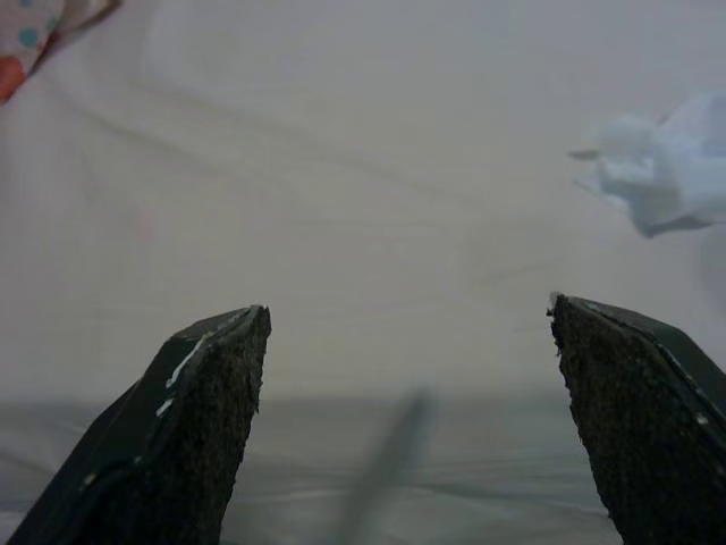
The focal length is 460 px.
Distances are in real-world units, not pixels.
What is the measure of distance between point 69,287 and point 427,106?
0.665ft

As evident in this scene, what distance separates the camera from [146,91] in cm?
29.6

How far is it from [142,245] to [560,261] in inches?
7.43

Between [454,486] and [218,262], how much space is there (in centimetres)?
13.9

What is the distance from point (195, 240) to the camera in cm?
21.8

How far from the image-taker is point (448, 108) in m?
0.26

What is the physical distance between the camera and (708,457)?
5.8 centimetres

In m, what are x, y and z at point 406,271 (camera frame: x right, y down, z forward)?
(0.018, 0.000, 0.197)

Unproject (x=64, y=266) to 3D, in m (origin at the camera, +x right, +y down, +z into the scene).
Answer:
(-0.142, -0.003, 0.218)

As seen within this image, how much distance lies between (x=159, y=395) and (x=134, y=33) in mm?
368

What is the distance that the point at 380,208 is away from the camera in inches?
8.59

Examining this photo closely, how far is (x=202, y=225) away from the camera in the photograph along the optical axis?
0.733 ft

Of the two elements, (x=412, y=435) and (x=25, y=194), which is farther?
(x=25, y=194)

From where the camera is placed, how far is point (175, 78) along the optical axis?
300 mm

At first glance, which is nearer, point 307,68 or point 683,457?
point 683,457

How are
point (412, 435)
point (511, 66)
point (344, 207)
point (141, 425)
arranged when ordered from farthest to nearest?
point (511, 66) → point (344, 207) → point (412, 435) → point (141, 425)

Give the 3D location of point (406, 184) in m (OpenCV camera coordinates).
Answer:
(0.021, -0.043, 0.226)

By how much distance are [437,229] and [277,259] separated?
0.07m

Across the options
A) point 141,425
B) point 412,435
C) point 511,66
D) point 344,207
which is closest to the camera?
point 141,425

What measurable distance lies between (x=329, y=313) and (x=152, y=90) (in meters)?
0.21

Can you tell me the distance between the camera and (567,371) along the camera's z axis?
9.8 centimetres

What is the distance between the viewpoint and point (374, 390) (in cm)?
17.6

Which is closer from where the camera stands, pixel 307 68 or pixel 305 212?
pixel 305 212
